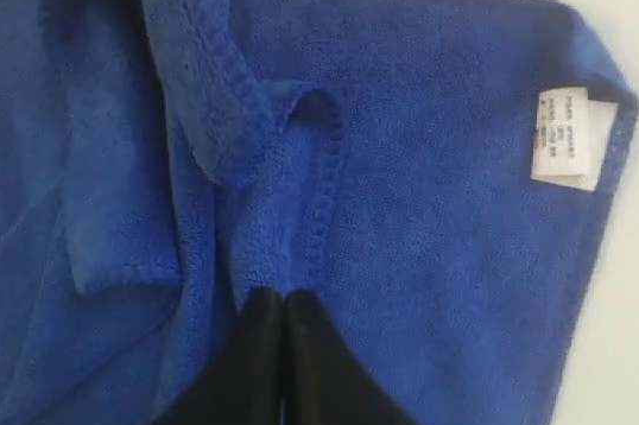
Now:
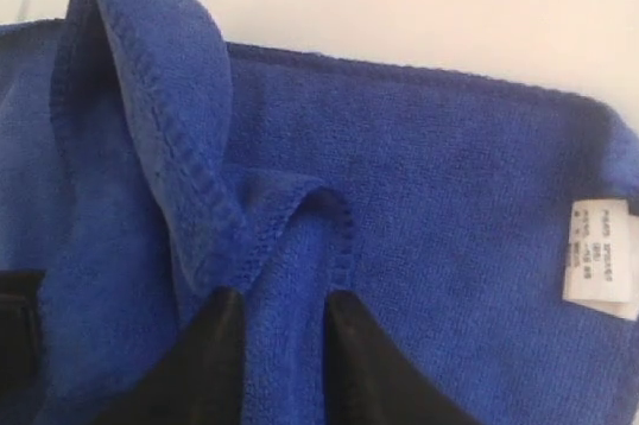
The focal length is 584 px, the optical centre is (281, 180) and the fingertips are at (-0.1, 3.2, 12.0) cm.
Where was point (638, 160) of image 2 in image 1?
[596, 52]
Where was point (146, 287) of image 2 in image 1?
[142, 189]
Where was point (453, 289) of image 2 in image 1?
[433, 178]
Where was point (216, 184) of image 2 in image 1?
[246, 77]
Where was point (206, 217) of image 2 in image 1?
[235, 107]
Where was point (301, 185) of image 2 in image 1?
[297, 88]
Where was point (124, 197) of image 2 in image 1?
[114, 107]
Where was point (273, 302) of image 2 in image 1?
[270, 198]
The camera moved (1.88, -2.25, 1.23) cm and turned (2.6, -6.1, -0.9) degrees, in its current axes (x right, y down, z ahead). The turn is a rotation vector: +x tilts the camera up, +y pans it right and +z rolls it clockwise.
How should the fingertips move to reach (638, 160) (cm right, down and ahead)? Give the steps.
In image 1: (596, 52)
Lens distortion: small
Without the rotation = (596, 52) rotated by (-2.6, 6.1, 0.9) degrees = (680, 78)
Parallax in y = 78 - 160 = -82 px
Pixels from centre = 78 - 180 = -102 px
Depth = (focal length * move down - pixels from centre * move ahead) / parallax = (584 * (-2.25) - (-102) * 1.23) / (-82) = (-1314 - (-125.46)) / (-82) = -1188.54 / (-82) = 14.5 cm
Right of the camera = (x - centre x) * depth / focal length = (638 - 281) * 14.5 / 584 = 8.9 cm
Down from the camera = (y - centre y) * depth / focal length = (160 - 180) * 14.5 / 584 = -0.5 cm
From the fingertips = (right, down, depth) - fingertips = (8.9, -0.5, 14.5) - (-0.1, 3.2, 12.0) = (9.0, -3.7, 2.5) cm
Between the fingers? no
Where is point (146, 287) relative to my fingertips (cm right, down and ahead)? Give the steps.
In image 1: (142, 189)
Lens distortion: small
Without the rotation = (142, 189) rotated by (-2.6, 6.1, 0.9) degrees = (206, 213)
Parallax in y = 213 - 287 = -74 px
Pixels from centre = 213 - 180 = 33 px
Depth = (focal length * move down - pixels from centre * move ahead) / parallax = (584 * (-2.25) - 33 * 1.23) / (-74) = (-1314 - 40.59) / (-74) = -1354.59 / (-74) = 18.3 cm
Right of the camera = (x - centre x) * depth / focal length = (146 - 281) * 18.3 / 584 = -4.2 cm
Down from the camera = (y - centre y) * depth / focal length = (287 - 180) * 18.3 / 584 = 3.4 cm
From the fingertips = (right, down, depth) - fingertips = (-4.2, 3.4, 18.3) - (-0.1, 3.2, 12.0) = (-4.1, 0.2, 6.3) cm
Between the fingers? no
